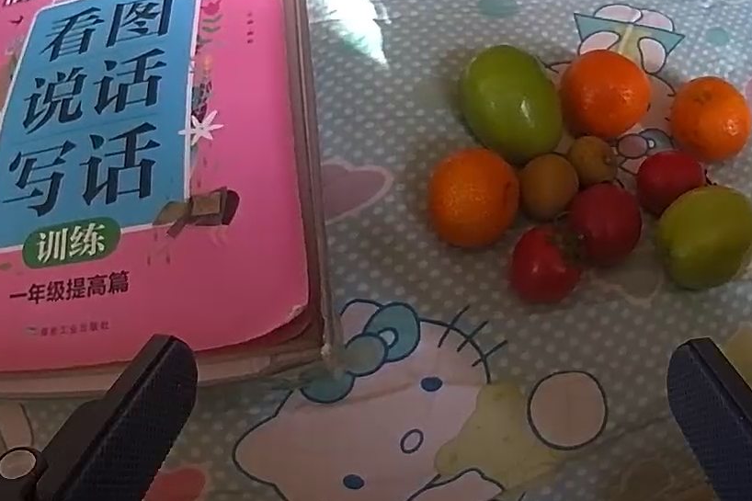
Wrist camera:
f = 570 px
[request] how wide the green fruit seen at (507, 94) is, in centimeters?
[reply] 4.0cm
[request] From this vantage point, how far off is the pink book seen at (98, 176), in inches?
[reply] 8.5in
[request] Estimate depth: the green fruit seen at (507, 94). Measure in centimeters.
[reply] 22.8cm
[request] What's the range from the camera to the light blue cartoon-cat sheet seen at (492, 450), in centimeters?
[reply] 18.1cm
